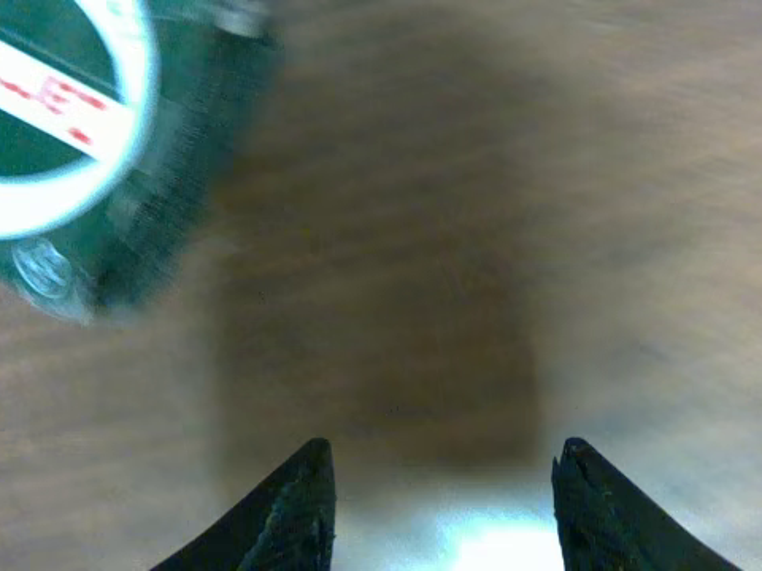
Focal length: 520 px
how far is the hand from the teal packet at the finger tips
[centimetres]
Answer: 10.1 cm
